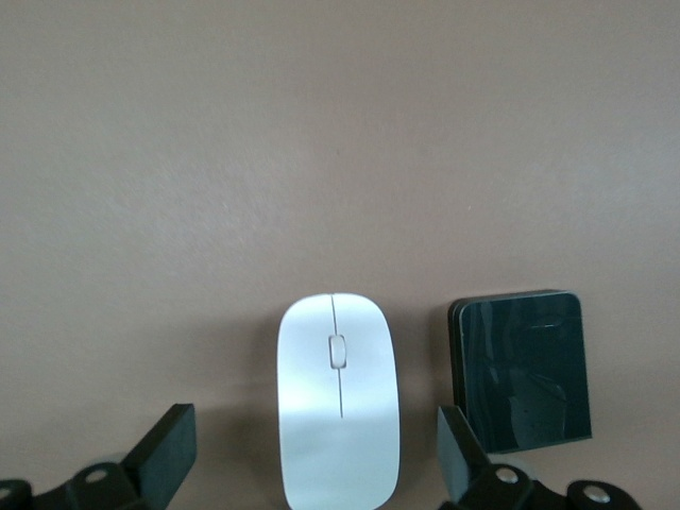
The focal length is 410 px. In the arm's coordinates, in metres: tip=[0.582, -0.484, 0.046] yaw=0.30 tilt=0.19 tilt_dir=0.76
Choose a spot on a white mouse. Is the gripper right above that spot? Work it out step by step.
White mouse: at (338, 401)
Spot straight below the gripper: (310, 388)
Gap right in the picture ≈ 0.014 m
Gap up in the picture ≈ -0.006 m
Picture right, in the arm's axes = (cos(yaw), sin(yaw)) = (cos(0.30), sin(0.30)) = (0.955, 0.296)
Picture up, in the arm's axes = (-sin(yaw), cos(yaw)) = (-0.296, 0.955)
Move = gap right · picture right + gap up · picture up = 0.014 · (0.955, 0.296) + (-0.006) · (-0.296, 0.955) = (0.015, -0.002) m
Goal = tip + move = (0.582, -0.484) + (0.015, -0.002) = (0.597, -0.486) m
Length of the move = √(0.015² + (-0.002)²) = 0.015 m
Lined up (within 0.02 m)? 0.015 < 0.02, so yes
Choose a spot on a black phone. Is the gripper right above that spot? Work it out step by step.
Black phone: at (521, 367)
Spot straight below the gripper: (310, 388)
Gap right in the picture ≈ 0.113 m
Gap up in the picture ≈ 0.003 m
Picture right, in the arm's axes = (cos(yaw), sin(yaw)) = (cos(0.30), sin(0.30)) = (0.955, 0.296)
Picture up, in the arm's axes = (-sin(yaw), cos(yaw)) = (-0.296, 0.955)
Move = gap right · picture right + gap up · picture up = 0.113 · (0.955, 0.296) + 0.003 · (-0.296, 0.955) = (0.107, 0.036) m
Goal = tip + move = (0.582, -0.484) + (0.107, 0.036) = (0.689, -0.448) m
Length of the move = √(0.107² + 0.036²) = 0.113 m
Lined up (within 0.02 m)? 0.113 ≥ 0.02, so no
